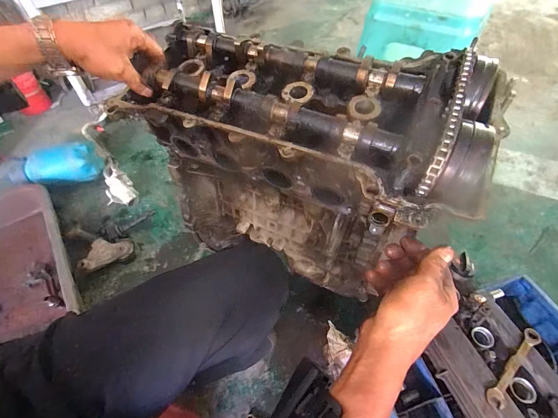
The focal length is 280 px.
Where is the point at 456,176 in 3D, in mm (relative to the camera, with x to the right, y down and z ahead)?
(168, -30, 268)

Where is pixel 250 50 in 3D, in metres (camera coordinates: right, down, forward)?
(-0.041, -0.227, 0.404)

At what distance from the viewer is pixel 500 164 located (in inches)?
40.21

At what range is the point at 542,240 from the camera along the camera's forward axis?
84.0cm

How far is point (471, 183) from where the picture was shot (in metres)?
0.264

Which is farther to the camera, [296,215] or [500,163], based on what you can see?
[500,163]

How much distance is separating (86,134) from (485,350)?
128.1 cm

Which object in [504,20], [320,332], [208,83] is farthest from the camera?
[504,20]

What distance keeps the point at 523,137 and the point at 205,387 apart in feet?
4.560

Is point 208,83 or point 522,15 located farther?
point 522,15

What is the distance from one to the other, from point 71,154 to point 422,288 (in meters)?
1.048

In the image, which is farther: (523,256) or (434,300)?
(523,256)

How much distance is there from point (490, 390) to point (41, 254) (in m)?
1.096

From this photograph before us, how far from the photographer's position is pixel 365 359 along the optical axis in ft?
0.762

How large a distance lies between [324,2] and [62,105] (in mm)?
1728

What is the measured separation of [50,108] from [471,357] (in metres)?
1.671

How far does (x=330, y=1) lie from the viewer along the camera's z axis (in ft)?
6.321

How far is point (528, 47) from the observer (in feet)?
5.197

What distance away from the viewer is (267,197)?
50.7cm

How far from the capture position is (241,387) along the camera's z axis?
625mm

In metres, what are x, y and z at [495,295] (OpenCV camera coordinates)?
(0.434, 0.172, 0.566)

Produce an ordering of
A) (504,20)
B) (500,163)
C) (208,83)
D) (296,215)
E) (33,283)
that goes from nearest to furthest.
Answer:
(208,83) < (296,215) < (33,283) < (500,163) < (504,20)

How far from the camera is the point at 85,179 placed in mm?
935
